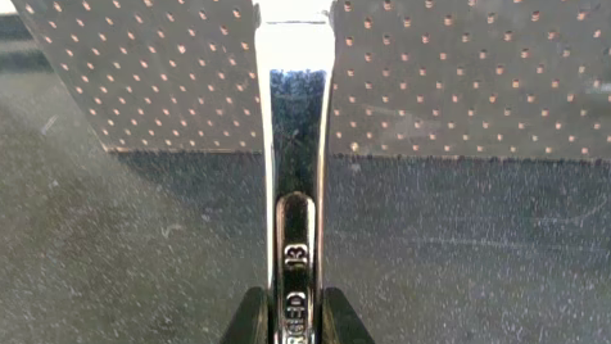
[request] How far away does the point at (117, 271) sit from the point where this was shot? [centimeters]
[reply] About 35.0 centimeters from the camera.
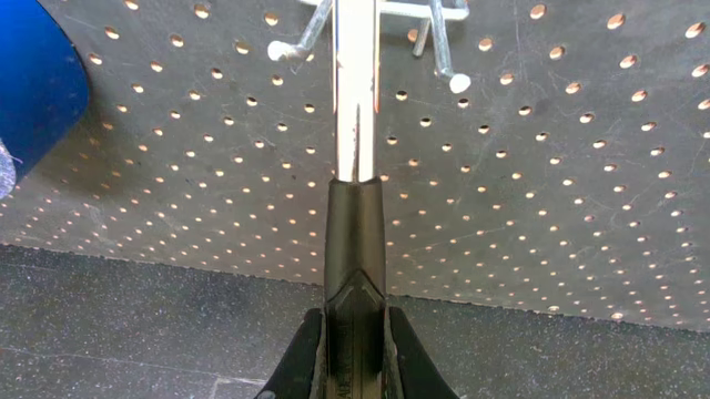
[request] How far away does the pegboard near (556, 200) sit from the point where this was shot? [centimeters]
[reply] About 19.0 centimeters from the camera.
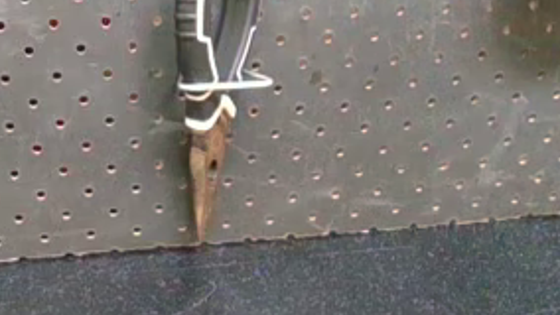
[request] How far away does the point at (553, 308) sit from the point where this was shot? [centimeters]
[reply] About 36.7 centimeters from the camera.
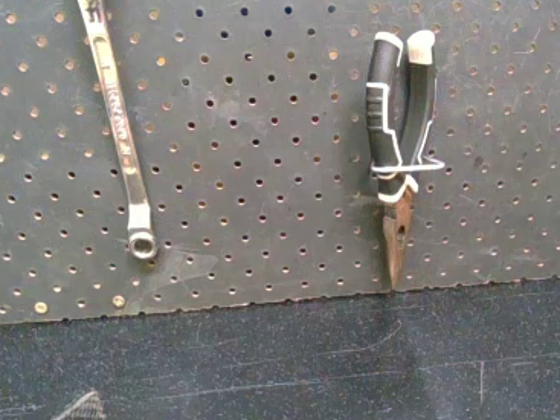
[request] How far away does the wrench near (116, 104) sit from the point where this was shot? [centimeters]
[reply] About 30.5 centimeters from the camera.
